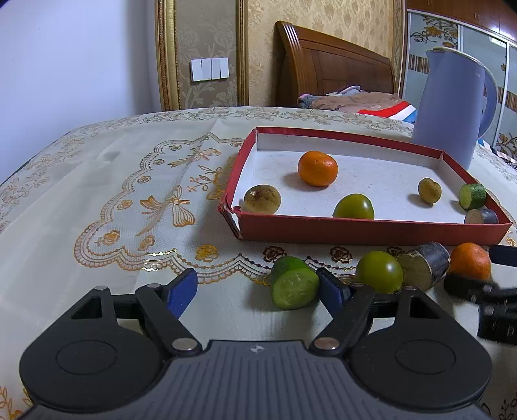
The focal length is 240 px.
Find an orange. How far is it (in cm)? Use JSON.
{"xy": [316, 166], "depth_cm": 24.5}
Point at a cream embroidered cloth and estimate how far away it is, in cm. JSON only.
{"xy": [115, 206], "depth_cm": 23.3}
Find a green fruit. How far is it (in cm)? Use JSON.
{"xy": [377, 270], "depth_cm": 13.7}
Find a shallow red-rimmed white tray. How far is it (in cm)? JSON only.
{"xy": [385, 169], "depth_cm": 30.1}
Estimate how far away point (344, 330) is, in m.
0.066
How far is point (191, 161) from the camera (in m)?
0.297
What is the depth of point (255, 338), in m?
0.129
